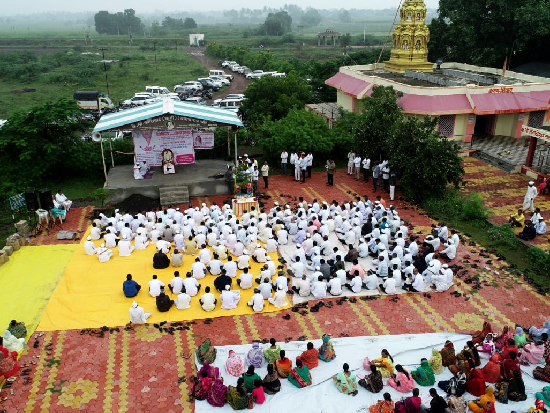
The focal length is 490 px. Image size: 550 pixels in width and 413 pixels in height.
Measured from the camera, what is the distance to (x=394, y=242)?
45.9 feet

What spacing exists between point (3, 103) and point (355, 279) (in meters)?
37.7

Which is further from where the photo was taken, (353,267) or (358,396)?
(353,267)

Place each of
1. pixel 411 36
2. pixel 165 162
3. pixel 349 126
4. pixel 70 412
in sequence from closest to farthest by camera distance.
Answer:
pixel 70 412 → pixel 165 162 → pixel 349 126 → pixel 411 36

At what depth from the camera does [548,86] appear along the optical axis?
24541 millimetres

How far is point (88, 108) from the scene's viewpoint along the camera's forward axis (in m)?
34.4

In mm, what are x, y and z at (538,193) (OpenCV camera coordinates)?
(9618, -480, 18281)

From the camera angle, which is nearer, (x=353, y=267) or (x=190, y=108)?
(x=353, y=267)

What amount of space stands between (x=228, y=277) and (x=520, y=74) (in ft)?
75.8

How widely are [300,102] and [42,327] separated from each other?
1954cm

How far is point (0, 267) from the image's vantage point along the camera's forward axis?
13179 mm

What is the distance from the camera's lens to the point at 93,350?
10.0 m

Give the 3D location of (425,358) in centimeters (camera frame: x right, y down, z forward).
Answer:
(276, 279, 912)

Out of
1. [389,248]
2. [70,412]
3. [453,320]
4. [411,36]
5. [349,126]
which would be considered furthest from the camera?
[411,36]

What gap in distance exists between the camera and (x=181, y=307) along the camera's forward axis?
11282mm

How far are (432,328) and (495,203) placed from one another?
860cm

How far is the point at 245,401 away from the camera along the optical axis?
838cm

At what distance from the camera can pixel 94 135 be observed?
18.6 meters

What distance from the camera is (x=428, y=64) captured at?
98.1ft

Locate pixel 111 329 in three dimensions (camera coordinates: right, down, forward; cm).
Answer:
(-357, 269, 1069)

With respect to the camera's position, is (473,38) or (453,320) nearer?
(453,320)

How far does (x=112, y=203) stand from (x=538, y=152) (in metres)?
18.1

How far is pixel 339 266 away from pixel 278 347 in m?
3.52
